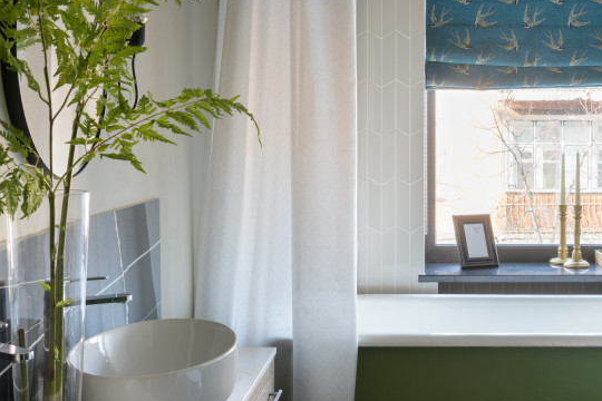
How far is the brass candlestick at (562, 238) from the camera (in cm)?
368.6
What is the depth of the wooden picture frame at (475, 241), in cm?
370.5
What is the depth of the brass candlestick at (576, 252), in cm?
365.8
